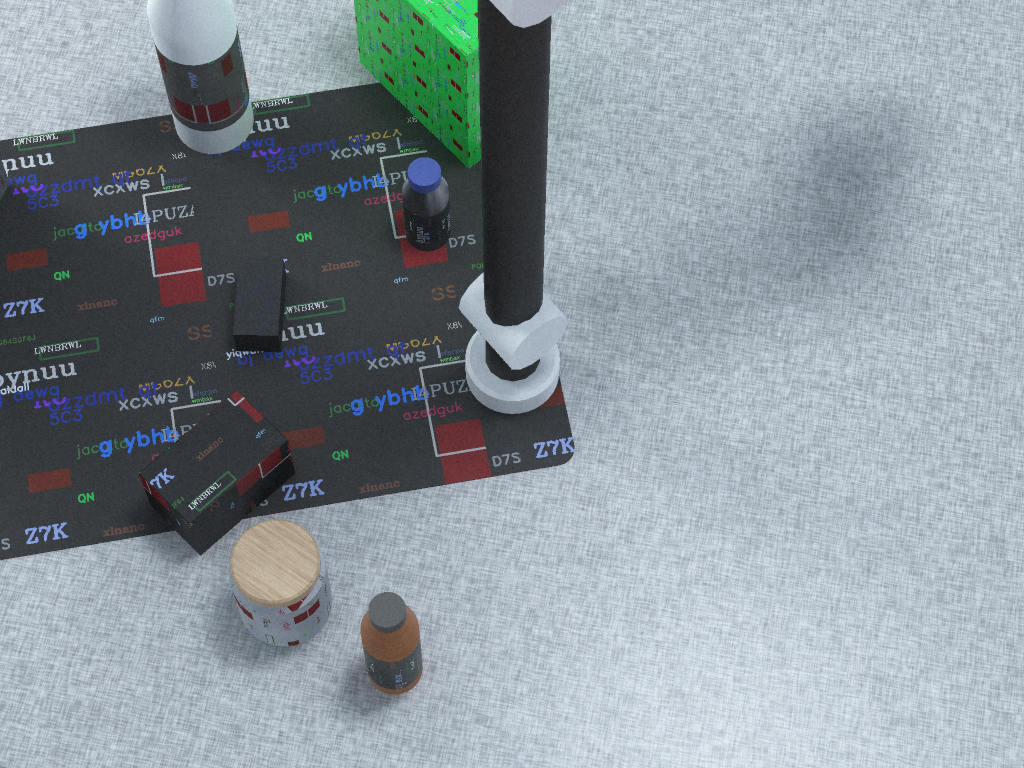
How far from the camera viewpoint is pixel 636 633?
6.063ft

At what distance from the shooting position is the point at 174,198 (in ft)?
6.665

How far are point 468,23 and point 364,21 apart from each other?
163mm

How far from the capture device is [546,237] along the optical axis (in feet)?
6.619

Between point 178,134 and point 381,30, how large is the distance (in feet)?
0.743

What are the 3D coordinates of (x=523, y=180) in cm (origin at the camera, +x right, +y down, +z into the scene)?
(0.9, -15.2, 160.0)

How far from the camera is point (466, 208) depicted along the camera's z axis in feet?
6.656

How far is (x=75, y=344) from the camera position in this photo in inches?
77.30

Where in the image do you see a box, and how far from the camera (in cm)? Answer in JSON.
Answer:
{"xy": [427, 64], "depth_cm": 196.1}

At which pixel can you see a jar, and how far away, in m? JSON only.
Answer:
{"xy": [280, 582], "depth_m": 1.752}

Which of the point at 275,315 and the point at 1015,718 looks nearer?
the point at 1015,718

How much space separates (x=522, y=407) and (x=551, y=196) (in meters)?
0.232

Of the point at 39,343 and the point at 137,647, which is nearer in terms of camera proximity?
the point at 137,647

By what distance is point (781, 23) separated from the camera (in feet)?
6.971

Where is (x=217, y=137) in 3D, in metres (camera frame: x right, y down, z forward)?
(-0.279, -0.234, 2.028)

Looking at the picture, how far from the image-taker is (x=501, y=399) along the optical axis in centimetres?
190.8

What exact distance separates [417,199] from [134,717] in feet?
1.710

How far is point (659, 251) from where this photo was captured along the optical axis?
2012mm
